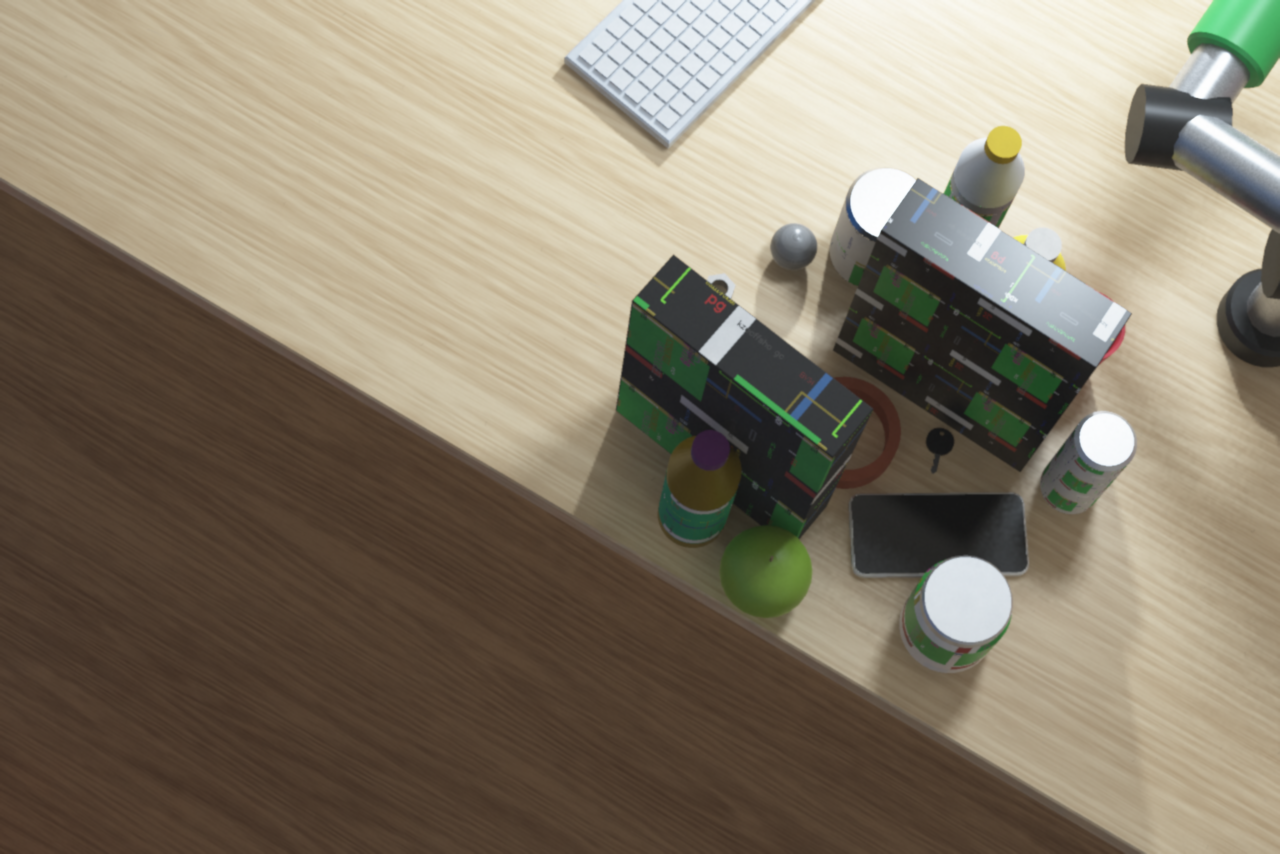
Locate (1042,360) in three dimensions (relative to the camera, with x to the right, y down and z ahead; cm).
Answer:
(32.0, -5.3, 178.9)

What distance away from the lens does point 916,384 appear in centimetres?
197.6

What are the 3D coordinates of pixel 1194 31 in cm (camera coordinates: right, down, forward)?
(45.7, -32.6, 185.6)

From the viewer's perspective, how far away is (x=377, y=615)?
9.083 ft

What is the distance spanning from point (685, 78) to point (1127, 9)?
0.437 metres

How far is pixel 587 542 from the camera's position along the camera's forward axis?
2.814m

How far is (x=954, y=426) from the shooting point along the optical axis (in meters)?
2.003

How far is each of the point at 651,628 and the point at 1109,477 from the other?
99.7cm

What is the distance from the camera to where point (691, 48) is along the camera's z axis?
209.6 cm

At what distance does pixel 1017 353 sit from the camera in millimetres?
1806

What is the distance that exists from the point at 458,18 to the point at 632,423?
0.430m

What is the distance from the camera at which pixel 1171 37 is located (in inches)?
84.62

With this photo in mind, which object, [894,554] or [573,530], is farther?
[573,530]

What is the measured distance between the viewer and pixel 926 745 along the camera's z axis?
9.045ft

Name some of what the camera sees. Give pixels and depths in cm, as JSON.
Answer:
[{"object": "phone", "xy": [935, 532], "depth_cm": 196.9}, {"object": "bottle", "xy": [989, 175], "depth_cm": 193.0}]

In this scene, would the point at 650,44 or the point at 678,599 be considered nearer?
the point at 650,44

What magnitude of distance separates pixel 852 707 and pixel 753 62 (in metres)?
0.962

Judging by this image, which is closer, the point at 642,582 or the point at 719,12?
the point at 719,12
